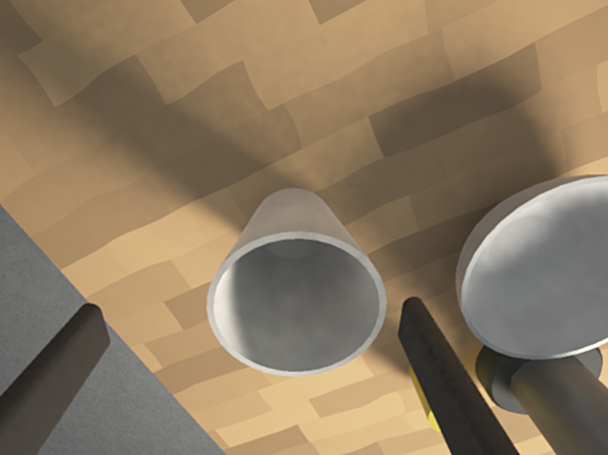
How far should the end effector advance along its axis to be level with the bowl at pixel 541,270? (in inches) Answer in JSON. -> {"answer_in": 4.6}
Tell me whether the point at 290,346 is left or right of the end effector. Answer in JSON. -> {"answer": "right"}
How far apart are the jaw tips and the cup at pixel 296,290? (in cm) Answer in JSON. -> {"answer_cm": 10.5}
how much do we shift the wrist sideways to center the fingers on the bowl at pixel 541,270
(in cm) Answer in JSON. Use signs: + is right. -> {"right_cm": 19.6}
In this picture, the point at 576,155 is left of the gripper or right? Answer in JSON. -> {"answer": "right"}
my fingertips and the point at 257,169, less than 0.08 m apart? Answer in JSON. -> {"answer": false}
